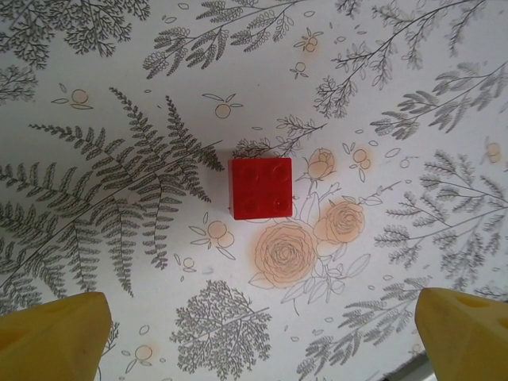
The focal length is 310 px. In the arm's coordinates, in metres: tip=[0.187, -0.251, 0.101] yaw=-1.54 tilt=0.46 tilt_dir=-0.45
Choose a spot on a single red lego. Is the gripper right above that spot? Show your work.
Single red lego: at (259, 187)
Going straight down, the gripper lands at: (227, 243)
Gap right in the picture ≈ 0.015 m
Gap up in the picture ≈ 0.033 m
Picture right, in the arm's axes = (cos(yaw), sin(yaw)) = (cos(-1.54), sin(-1.54)) = (0.031, -1.000)
Picture up, in the arm's axes = (-sin(yaw), cos(yaw)) = (1.000, 0.031)
Move = gap right * picture right + gap up * picture up = 0.015 * (0.031, -1.000) + 0.033 * (1.000, 0.031) = (0.033, -0.014) m
Target = tip + move = (0.187, -0.251) + (0.033, -0.014) = (0.220, -0.265) m
Distance to move = sqrt(0.033^2 + (-0.014)^2) = 0.036 m
Lined up (within 0.02 m)? 0.036 >= 0.02, so no
